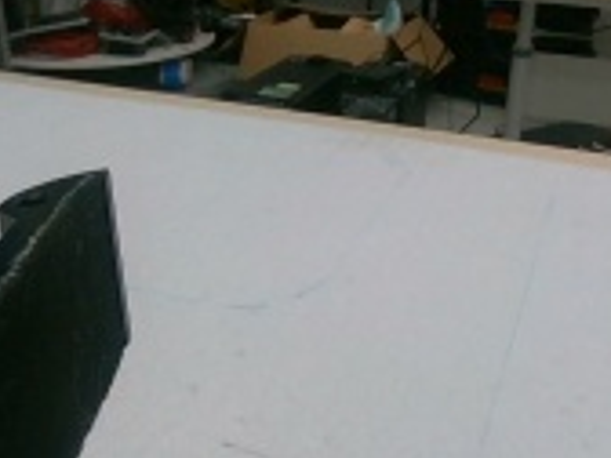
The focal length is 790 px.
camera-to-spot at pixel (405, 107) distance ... 188.0 cm
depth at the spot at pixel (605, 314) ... 27.6 cm
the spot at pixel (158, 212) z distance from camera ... 35.1 cm
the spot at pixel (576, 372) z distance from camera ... 24.4 cm
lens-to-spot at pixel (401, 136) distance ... 44.8 cm
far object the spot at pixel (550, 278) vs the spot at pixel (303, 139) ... The spot at pixel (303, 139)
